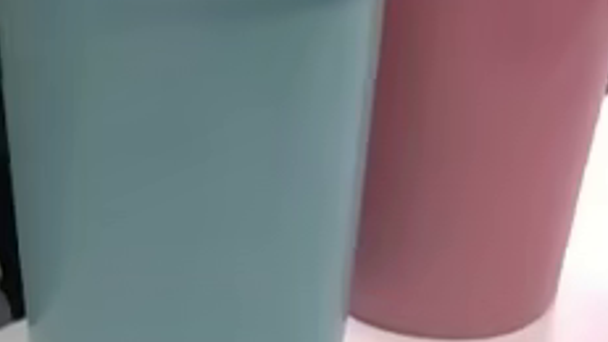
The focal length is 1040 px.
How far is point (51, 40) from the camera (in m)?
0.360
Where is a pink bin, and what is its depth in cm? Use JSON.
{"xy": [480, 93], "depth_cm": 48.2}
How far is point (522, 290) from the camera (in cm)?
55.4
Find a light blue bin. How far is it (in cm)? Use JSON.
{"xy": [190, 182], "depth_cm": 37.6}
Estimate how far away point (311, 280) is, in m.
0.424
